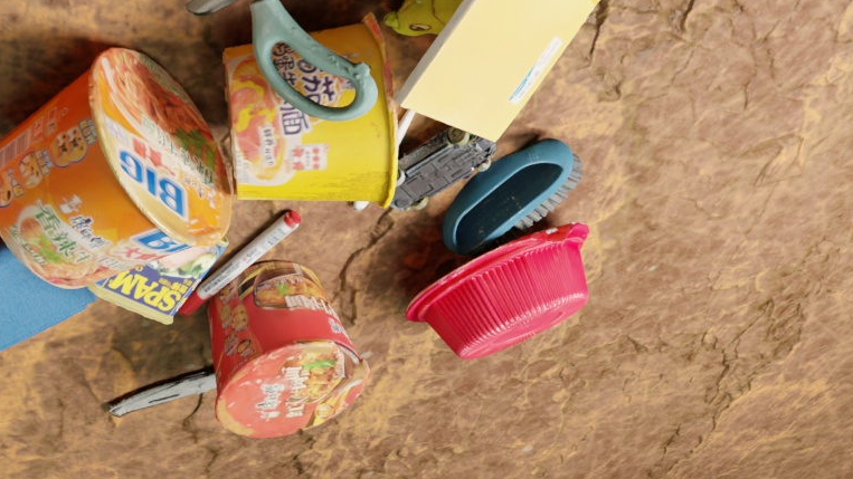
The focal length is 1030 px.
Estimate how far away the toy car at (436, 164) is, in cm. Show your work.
Edge pixels: (390, 206), (495, 143)
Real size across the view ≈ 10.3 cm
Size in the image = sqrt((495 - 390)^2 + (206 - 143)^2) = 122 px
Depth = focal length * real size / size in the image = 1030 * 10.3 / 122 = 87.0 cm
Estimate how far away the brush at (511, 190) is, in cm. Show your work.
Edge pixels: (442, 237), (575, 155)
Real size across the view ≈ 13.9 cm
Size in the image = sqrt((575 - 442)^2 + (237 - 155)^2) = 156 px
Depth = focal length * real size / size in the image = 1030 * 13.9 / 156 = 91.8 cm
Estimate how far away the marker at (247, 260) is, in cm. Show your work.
Edge pixels: (179, 312), (298, 213)
Real size across the view ≈ 13.7 cm
Size in the image = sqrt((298 - 179)^2 + (312 - 213)^2) = 155 px
Depth = focal length * real size / size in the image = 1030 * 13.7 / 155 = 91.0 cm
